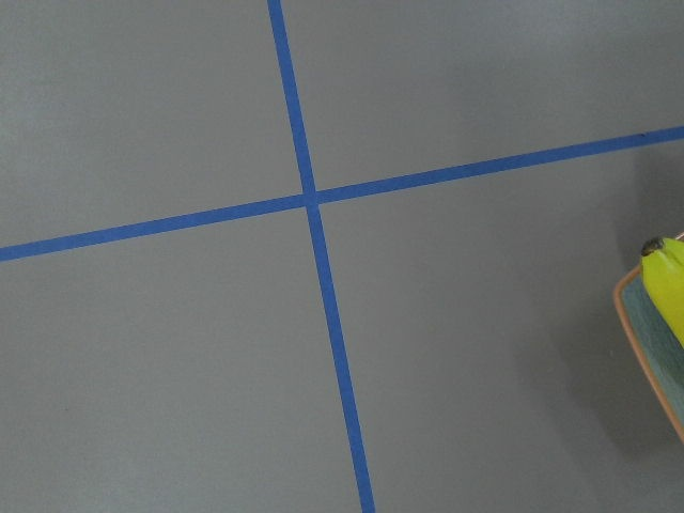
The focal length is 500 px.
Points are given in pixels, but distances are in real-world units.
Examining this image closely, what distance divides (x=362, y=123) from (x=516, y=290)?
0.18m

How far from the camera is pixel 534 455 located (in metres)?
0.38

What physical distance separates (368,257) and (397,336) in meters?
0.07

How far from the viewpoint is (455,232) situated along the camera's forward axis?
385 millimetres

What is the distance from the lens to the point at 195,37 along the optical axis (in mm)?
378

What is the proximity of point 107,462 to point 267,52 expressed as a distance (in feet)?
1.09

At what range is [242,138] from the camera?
379mm

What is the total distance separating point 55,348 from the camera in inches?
14.54

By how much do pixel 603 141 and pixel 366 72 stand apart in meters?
0.20

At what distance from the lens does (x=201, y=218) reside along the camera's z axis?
0.38m

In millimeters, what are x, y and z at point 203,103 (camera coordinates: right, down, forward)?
(-105, -118, 378)

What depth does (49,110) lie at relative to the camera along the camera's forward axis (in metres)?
0.37

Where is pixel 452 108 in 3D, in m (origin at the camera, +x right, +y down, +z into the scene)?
(0.086, -0.117, 0.387)

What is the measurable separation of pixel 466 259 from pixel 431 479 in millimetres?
171

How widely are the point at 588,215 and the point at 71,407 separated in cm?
42.2

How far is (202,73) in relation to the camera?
37.8cm

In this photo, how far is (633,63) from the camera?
0.39 m

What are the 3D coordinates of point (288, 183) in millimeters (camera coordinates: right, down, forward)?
(-41, -58, 380)
